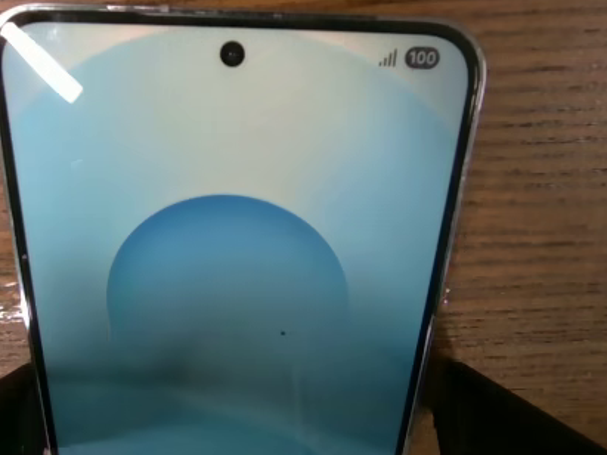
| the point at (554, 399) camera range | 0.11 m |
| the point at (186, 213) depth | 0.08 m |
| distance from camera to the point at (563, 272) | 0.10 m |
| farther from viewpoint the point at (541, 375) vs the point at (70, 262) | The point at (541, 375) |
| distance from camera to the point at (297, 381) | 0.09 m |
| the point at (282, 161) / the point at (186, 213) distance | 0.02 m |
